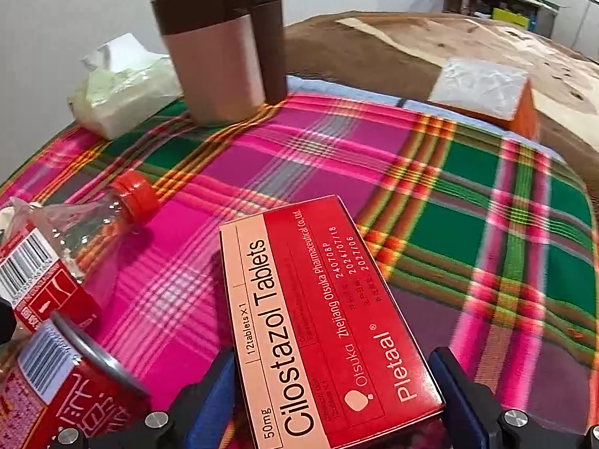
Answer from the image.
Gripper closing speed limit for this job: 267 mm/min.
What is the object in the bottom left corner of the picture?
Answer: It is a red drink can with a barcode on it.
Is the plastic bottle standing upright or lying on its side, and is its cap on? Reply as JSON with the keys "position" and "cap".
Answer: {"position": "lying on its side", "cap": "on"}
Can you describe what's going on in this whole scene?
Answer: A medicine box sits between the dark jaws of a gripper, above a table covered with a colourful plaid cloth. A drink can and a clear plastic bottle lie at the left, and a pack of tissues and a pinkish cup-like container stand farther back. A brown patterned fabric surface is visible behind the table.
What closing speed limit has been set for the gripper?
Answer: 267 mm/min
For my lab report, what is the width of the red tablet box located at [318, 323] in inches? Roughly is fine.
Answer: 2 inches
